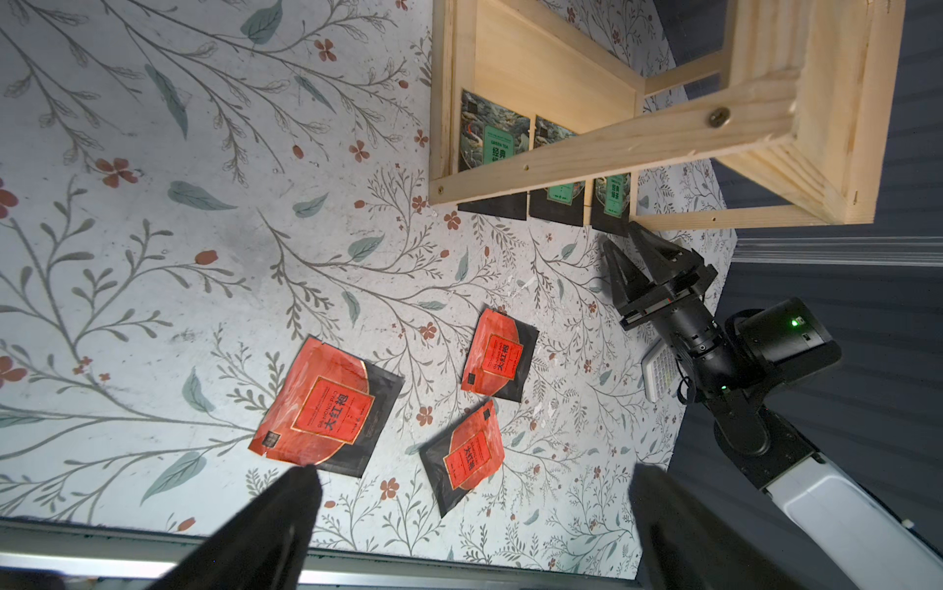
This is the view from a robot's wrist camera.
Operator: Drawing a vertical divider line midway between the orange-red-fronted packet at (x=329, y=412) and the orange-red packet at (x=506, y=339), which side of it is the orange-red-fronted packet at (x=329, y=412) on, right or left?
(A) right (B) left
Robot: (B)
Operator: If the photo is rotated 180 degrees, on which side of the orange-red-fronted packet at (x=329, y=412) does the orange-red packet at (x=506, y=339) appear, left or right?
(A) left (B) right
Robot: (A)
